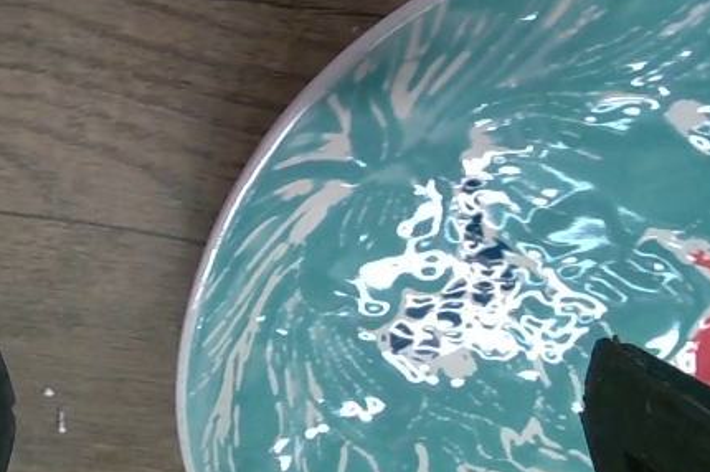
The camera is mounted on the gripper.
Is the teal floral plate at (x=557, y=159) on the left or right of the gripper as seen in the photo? Right, that's it.
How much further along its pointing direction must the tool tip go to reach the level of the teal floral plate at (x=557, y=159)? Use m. 0.056 meters or so.
